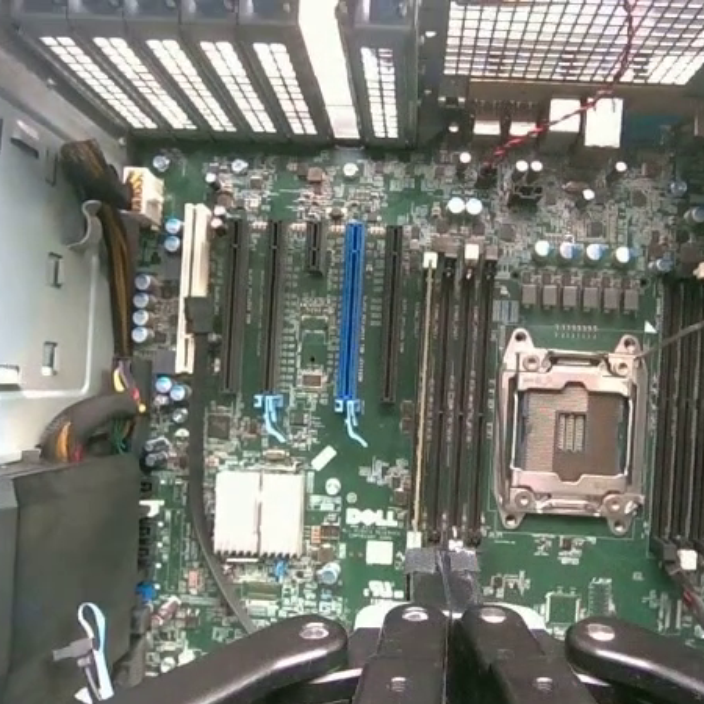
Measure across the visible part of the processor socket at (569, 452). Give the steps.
Physical size ≈ 8.3 cm
Edges: (566, 516), (575, 353)
Apparent size = √((575 − 566)² + (516 − 353)²) = 163 px
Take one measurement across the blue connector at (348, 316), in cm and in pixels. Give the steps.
Physical size ≈ 10.9 cm
Edges: (348, 222), (350, 437)
Apparent size = √((350 − 348)² + (437 − 222)²) = 215 px
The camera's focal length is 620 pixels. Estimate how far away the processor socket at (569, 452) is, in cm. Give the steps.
Distance = focal length × physical size ÷ apparent size = 620 × 8.3 ÷ 163 = 31.6 cm
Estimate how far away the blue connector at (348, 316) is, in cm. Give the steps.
Distance = focal length × physical size ÷ apparent size = 620 × 10.9 ÷ 215 = 31.4 cm
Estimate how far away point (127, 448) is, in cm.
30.1
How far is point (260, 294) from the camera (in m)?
0.323
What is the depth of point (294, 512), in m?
0.314
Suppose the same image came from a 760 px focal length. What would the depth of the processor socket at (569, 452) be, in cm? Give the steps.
Distance = focal length × physical size ÷ apparent size = 760 × 8.3 ÷ 163 = 38.7 cm
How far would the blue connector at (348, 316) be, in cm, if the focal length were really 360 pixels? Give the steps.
Distance = focal length × physical size ÷ apparent size = 360 × 10.9 ÷ 215 = 18.3 cm
